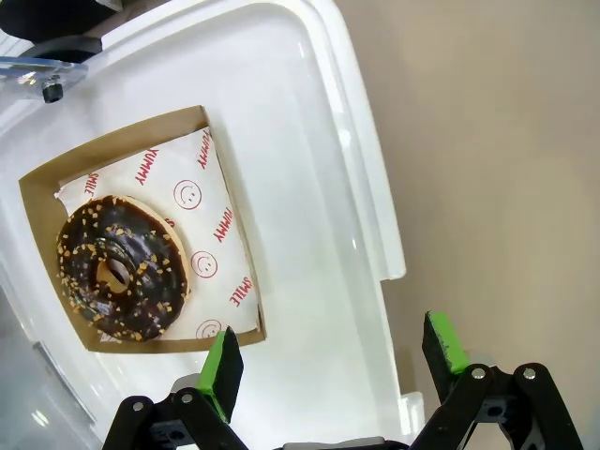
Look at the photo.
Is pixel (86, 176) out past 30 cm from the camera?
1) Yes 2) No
2
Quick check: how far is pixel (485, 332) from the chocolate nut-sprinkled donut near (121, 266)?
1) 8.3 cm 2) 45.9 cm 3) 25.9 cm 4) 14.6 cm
3
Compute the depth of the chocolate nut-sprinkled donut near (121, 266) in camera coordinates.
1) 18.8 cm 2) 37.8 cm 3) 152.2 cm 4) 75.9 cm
1
